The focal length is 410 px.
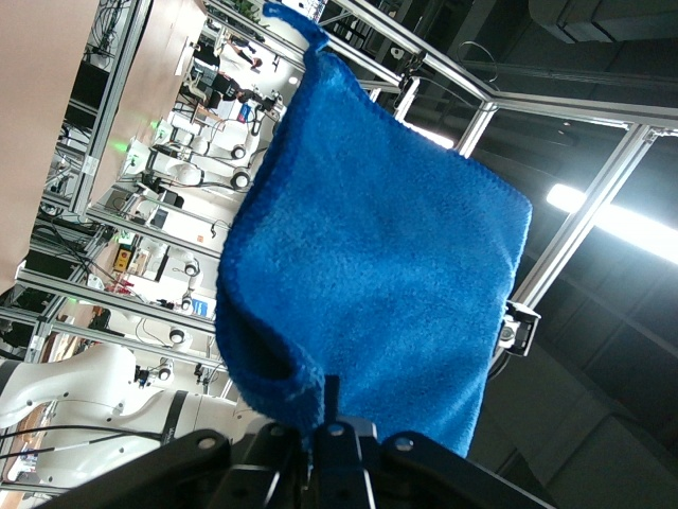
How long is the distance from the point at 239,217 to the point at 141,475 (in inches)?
2.93

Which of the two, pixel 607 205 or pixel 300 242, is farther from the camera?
pixel 607 205

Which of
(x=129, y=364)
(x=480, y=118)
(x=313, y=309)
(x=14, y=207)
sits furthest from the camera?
(x=480, y=118)

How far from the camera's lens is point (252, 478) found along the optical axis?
3.57 inches

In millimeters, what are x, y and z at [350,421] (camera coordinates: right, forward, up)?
(2, 130, -52)

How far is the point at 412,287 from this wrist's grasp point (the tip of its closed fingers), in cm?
6.4

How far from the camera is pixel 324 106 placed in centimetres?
14.6

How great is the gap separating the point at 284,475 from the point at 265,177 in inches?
3.47

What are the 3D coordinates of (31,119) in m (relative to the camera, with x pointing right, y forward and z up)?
(-0.725, 0.949, 0.325)

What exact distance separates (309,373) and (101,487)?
56 mm

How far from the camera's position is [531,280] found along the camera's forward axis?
0.962 m

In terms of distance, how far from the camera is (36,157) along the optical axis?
1062 mm

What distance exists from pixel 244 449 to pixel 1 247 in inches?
49.95

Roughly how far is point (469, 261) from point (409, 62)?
1.333 m

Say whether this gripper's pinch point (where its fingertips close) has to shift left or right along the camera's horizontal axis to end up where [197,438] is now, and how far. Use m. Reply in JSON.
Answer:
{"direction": "left", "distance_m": 0.029}

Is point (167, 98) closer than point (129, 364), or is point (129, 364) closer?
point (129, 364)

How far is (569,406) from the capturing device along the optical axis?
2.235 meters

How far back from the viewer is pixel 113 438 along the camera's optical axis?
2.334 ft

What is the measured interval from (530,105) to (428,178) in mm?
1206

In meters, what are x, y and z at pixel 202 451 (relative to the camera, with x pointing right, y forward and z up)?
(-0.037, 0.107, -0.050)

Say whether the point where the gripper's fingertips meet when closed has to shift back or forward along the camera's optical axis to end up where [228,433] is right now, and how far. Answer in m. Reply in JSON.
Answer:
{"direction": "forward", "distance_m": 0.619}

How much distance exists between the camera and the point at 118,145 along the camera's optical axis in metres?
1.969

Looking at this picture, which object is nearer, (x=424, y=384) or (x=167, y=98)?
(x=424, y=384)

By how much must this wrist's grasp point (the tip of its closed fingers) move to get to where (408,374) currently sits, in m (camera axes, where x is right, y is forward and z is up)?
(0.037, 0.002, 0.015)

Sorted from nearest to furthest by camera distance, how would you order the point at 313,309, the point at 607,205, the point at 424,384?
the point at 313,309, the point at 424,384, the point at 607,205

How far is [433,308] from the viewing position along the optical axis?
0.169 m

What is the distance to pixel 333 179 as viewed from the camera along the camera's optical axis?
14.8 cm
